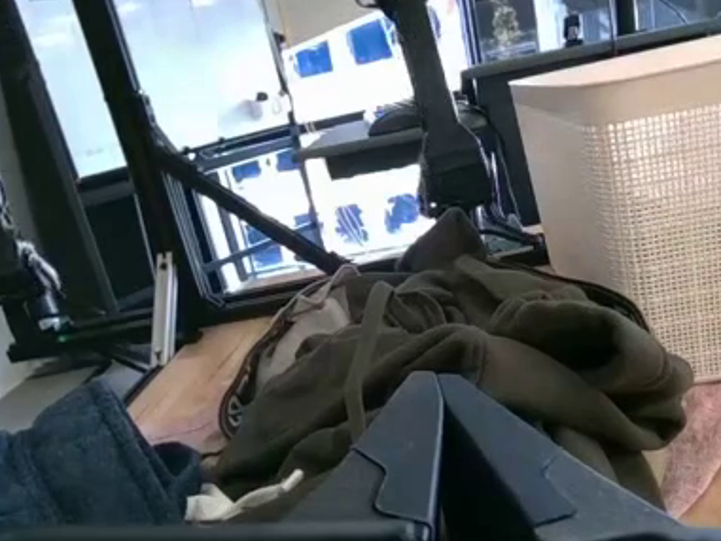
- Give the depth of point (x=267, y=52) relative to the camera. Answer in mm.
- Point (x=267, y=52) sits about 3365 mm away.
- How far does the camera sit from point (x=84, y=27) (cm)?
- It's about 69.9 cm away.
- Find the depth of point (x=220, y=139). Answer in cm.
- Looks like 331.2 cm.
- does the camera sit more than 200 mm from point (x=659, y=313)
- Yes.
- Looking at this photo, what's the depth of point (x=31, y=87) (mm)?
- Its depth is about 2763 mm.
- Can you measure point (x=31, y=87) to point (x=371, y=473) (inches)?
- Just about 125.0 in.
